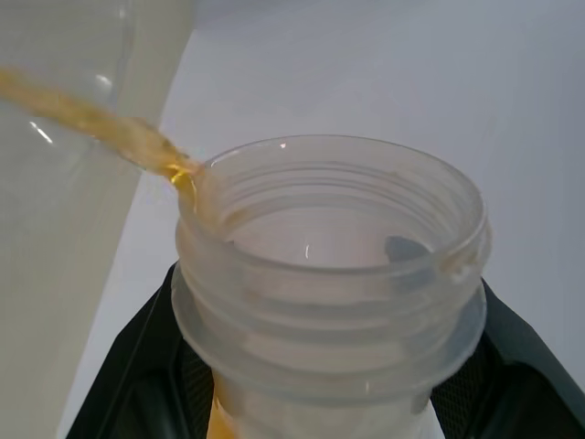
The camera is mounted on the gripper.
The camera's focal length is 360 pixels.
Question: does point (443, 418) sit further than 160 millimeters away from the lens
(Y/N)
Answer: N

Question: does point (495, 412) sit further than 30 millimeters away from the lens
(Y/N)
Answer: Y

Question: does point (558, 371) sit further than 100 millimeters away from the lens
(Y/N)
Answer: N

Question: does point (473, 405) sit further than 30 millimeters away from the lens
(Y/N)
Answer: Y

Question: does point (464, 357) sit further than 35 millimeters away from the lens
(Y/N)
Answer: Y

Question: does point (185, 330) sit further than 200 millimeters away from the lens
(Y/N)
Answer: N

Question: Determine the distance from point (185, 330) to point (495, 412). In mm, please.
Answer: 57 millimeters

